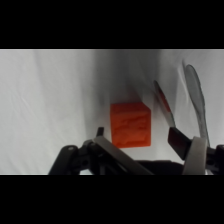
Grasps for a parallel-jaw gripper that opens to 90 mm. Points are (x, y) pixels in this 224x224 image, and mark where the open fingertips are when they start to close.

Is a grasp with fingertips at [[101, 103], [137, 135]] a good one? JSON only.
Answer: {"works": false, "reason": "finger_hits_object"}

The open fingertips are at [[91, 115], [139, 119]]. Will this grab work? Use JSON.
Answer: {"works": false, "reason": "finger_hits_object"}

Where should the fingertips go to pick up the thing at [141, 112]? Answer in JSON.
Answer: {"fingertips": [[104, 123], [152, 121]]}

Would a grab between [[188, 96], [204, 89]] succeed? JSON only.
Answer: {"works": true}

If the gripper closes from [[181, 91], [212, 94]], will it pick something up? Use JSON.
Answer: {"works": true}

